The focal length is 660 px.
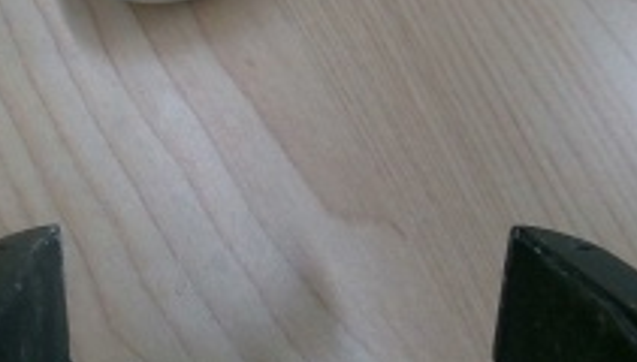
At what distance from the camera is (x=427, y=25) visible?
0.165 metres

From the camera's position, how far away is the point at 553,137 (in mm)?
169

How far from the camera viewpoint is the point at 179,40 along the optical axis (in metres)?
0.144

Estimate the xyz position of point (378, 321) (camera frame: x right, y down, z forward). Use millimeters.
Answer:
(13, 31, 146)

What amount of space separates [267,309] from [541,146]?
79 millimetres

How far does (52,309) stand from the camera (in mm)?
89

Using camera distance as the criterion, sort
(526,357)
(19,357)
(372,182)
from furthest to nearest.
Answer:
(372,182) → (526,357) → (19,357)

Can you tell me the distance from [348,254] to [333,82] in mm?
39

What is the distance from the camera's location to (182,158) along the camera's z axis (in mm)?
139

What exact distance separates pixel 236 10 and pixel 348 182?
4.6 cm

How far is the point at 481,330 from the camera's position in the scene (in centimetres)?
15.3

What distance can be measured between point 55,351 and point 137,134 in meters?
0.059

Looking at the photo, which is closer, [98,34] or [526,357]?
[526,357]

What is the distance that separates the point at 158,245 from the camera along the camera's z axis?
0.439 feet

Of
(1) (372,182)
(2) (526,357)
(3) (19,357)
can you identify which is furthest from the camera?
(1) (372,182)

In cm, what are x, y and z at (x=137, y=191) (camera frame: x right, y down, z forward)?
(-3.8, 0.2, 13.5)

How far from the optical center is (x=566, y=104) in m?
0.172

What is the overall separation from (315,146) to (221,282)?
37 millimetres

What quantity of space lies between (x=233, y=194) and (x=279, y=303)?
2.5 cm

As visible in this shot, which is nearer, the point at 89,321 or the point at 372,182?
the point at 89,321

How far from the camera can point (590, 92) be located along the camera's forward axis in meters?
0.175

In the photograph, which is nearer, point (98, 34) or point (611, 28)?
point (98, 34)

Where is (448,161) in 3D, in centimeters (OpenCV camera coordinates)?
(2.9, -0.4, 15.9)
